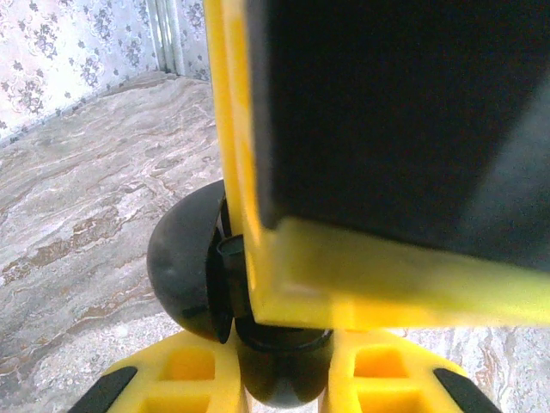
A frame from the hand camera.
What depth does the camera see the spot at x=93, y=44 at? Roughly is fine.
58 cm.

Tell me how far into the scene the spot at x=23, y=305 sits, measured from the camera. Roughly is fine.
29 cm.

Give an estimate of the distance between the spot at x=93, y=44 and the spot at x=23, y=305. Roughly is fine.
48 cm.

